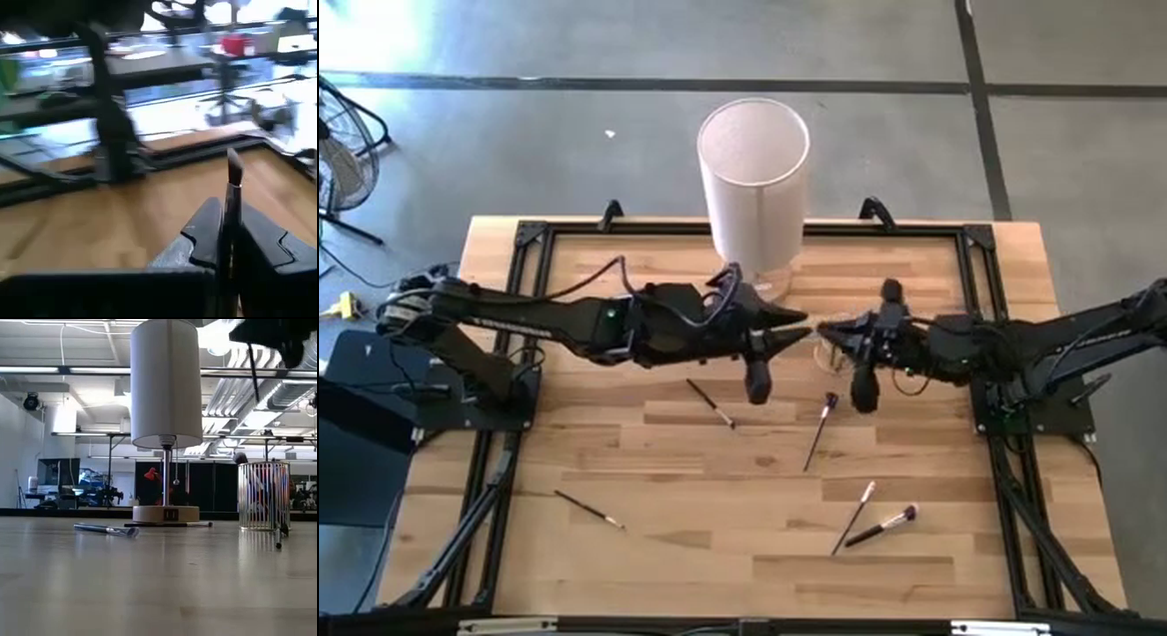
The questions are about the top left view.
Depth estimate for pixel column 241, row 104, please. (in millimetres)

2947 millimetres

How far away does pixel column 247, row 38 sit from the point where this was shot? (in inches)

99 inches

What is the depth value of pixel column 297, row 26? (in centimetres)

276 centimetres

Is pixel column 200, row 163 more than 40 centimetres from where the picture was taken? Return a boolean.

true

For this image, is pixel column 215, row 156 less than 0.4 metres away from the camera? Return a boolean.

false

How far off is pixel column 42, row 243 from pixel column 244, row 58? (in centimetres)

257 centimetres

